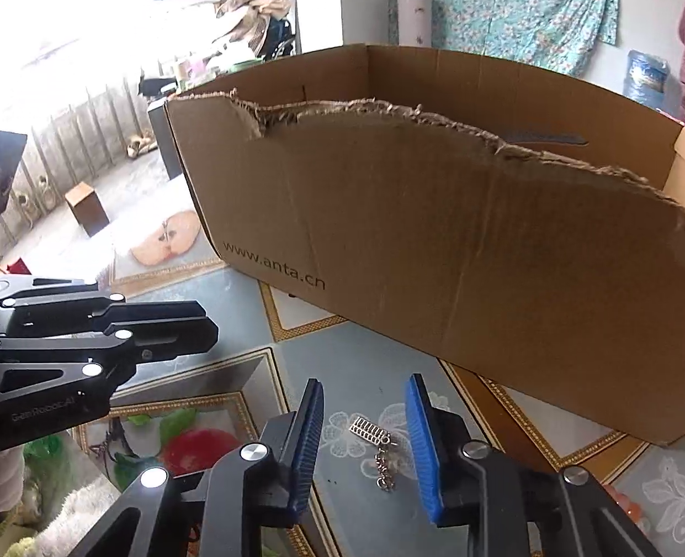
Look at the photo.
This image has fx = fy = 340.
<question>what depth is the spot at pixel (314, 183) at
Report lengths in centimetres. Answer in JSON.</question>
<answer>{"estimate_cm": 12.4}</answer>
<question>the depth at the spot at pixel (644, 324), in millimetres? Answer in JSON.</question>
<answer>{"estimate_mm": 77}</answer>
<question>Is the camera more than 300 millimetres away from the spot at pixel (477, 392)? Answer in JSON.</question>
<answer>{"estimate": false}</answer>
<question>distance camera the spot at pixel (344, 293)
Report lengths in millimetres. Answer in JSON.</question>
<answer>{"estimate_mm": 161}</answer>
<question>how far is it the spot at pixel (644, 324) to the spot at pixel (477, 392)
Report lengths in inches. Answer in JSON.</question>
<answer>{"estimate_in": 3.2}</answer>
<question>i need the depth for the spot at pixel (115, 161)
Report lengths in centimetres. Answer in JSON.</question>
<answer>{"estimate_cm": 195.5}</answer>
